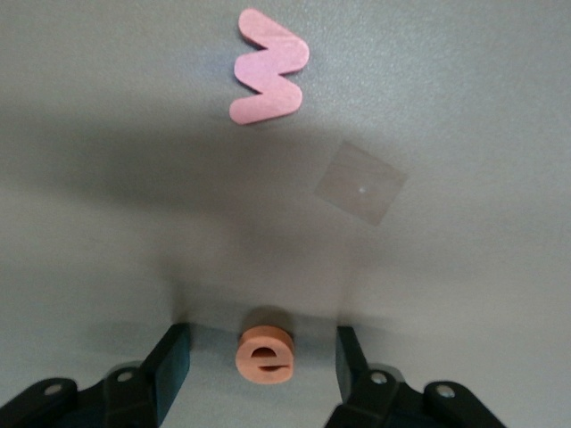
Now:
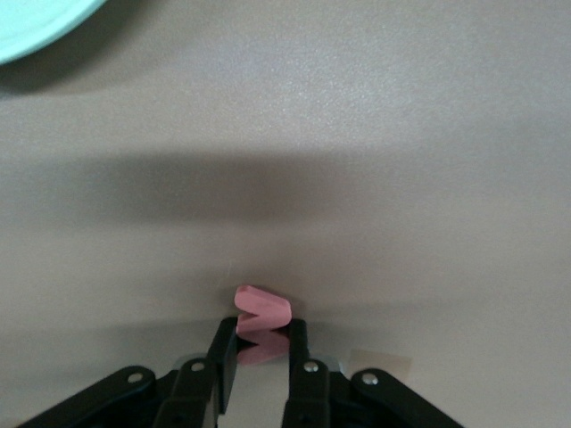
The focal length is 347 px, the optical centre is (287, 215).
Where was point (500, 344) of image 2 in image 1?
[505, 190]
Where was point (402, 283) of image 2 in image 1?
[429, 69]
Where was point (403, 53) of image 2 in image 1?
out of view
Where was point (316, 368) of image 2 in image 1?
on the gripper
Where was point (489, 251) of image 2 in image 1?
[538, 63]
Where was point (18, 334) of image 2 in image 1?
out of view
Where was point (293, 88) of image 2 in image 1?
out of view
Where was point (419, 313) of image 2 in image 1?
[434, 118]
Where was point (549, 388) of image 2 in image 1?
[533, 259]
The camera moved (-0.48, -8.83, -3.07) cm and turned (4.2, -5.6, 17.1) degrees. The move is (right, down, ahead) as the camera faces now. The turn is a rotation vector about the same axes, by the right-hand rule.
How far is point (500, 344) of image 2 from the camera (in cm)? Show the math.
Match in image 1: (505, 190)
Lens distortion: small
With the camera's turn undone = (505, 190) rotated by (-4.2, 5.6, -17.1) degrees = (538, 142)
Disparity in y = 142 - 344 = -202 px
Pixels from centre = 142 - 215 = -73 px
Depth = (focal length * move down - pixels from centre * move ahead) / disparity = (347 * (-8.83) - (-73) * (-3.07)) / (-202) = (-3064.01 - 224.11) / (-202) = -3288.12 / (-202) = 16.3 cm
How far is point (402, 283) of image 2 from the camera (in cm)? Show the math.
Match in image 1: (429, 69)
Lens distortion: small
With the camera's turn undone = (429, 69) rotated by (-4.2, 5.6, -17.1) degrees = (418, 53)
Disparity in y = 53 - 283 = -230 px
Pixels from centre = 53 - 215 = -162 px
Depth = (focal length * move down - pixels from centre * move ahead) / disparity = (347 * (-8.83) - (-162) * (-3.07)) / (-230) = (-3064.01 - 497.34) / (-230) = -3561.35 / (-230) = 15.5 cm
